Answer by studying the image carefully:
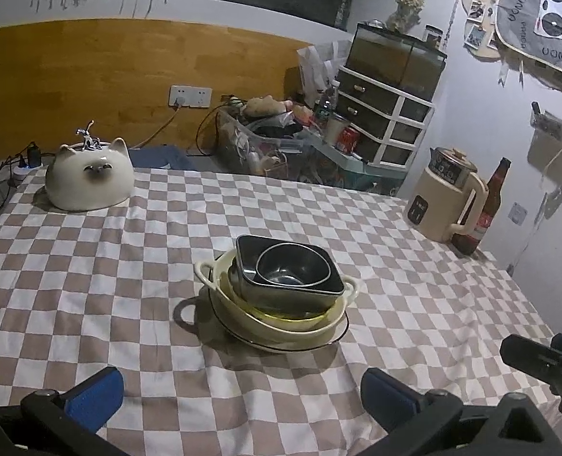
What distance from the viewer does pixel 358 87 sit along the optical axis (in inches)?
48.12

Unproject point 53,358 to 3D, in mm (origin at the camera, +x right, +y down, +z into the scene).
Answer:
(-262, 143, 337)

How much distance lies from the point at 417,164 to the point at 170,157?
91.1 cm

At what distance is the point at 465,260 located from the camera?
0.84 metres

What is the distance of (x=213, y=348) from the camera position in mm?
424

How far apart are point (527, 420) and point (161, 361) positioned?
1.284 feet

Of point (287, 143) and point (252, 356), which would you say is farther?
point (287, 143)

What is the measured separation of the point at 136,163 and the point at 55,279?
0.82m

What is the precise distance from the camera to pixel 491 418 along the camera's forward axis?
0.07m

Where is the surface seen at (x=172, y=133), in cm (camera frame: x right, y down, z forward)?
(-42.9, -39.8, 140.3)

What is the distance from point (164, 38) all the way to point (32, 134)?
61.0 centimetres

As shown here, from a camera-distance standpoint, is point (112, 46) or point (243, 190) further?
point (112, 46)

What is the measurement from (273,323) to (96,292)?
9.76 inches

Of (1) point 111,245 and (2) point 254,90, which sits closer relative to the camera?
(1) point 111,245

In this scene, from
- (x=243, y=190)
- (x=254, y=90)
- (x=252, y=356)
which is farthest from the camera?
(x=254, y=90)

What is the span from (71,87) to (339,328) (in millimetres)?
1244

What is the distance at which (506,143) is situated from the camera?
3.186ft

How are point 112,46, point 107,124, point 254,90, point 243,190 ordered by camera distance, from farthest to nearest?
point 254,90 > point 107,124 > point 112,46 > point 243,190

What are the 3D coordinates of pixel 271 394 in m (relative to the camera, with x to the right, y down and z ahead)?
(-0.009, 0.193, 0.390)

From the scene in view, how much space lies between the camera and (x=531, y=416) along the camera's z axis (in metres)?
0.07

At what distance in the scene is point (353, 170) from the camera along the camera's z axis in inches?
48.01

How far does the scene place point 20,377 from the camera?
300 millimetres

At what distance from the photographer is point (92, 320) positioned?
40.2 cm
